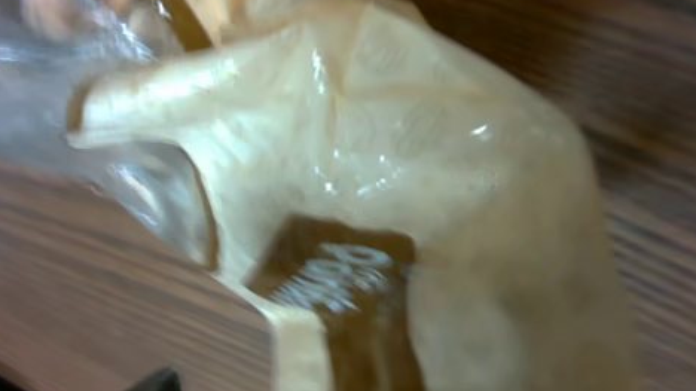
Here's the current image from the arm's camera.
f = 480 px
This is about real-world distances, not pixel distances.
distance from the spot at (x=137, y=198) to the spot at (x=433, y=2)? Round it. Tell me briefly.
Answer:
It's about 12 cm.
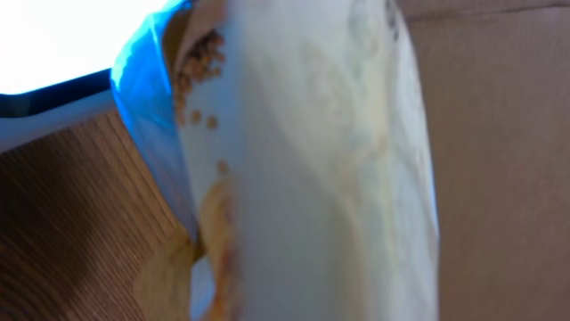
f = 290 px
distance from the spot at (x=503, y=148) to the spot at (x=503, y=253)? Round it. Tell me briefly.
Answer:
It's about 11 cm.
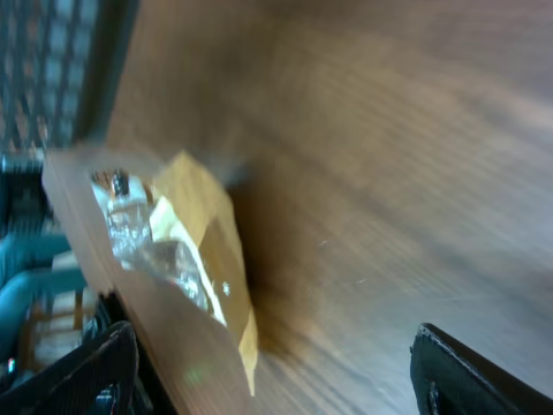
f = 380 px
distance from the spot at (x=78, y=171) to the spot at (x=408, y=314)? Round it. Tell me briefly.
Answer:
It's about 52 cm.
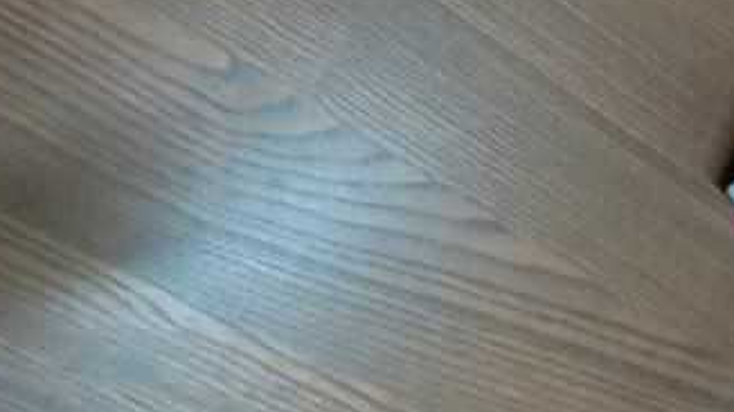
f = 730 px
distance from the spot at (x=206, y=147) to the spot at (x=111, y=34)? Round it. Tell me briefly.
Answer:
It's about 7 cm.
